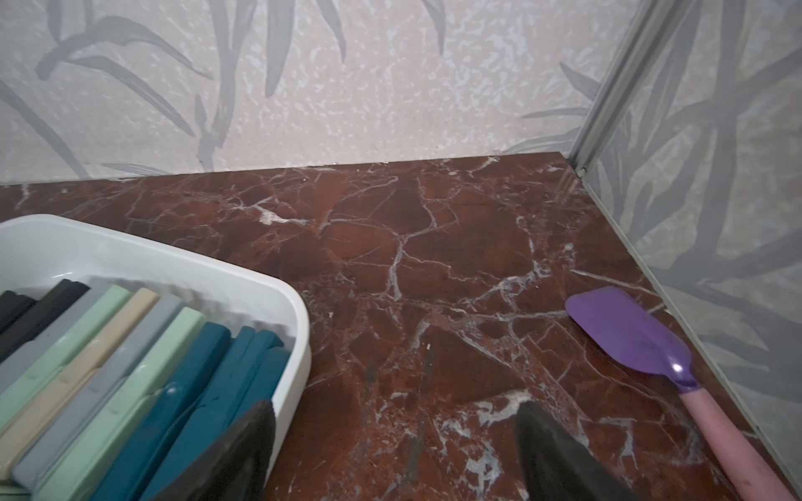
Prompt: Determine whether the white plastic storage box located at (263,299) is within 8 centimeters of the end-effector fingertips.
1. Yes 2. No
Response: 2.

Prompt: Quick one: depth of the purple spatula located at (636,340)?
1. 24.6 centimeters 2. 11.9 centimeters
Response: 1.

Prompt: Tell me whether the purple spatula located at (636,340) is left or right of the end effector.
1. right 2. left
Response: 1.

